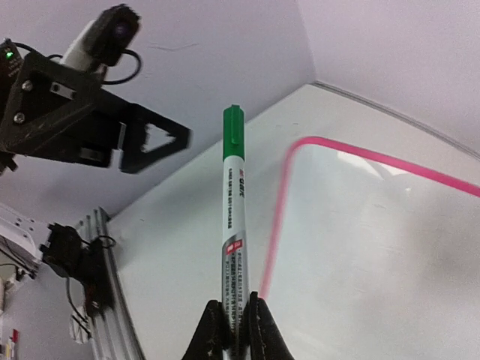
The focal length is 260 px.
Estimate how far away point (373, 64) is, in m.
0.518
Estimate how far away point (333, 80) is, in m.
0.684
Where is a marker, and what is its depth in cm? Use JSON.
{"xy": [235, 292], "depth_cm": 8.7}
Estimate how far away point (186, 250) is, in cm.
47.8
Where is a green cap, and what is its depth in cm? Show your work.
Location: (234, 116)
Endpoints: (223, 132), (244, 132)
Apparent size = 244 − 223 = 21 px
Actual size ≈ 1.0 cm
Distance = focal length × actual size / apparent size = 260 × 1.0 / 21 = 12.4 cm
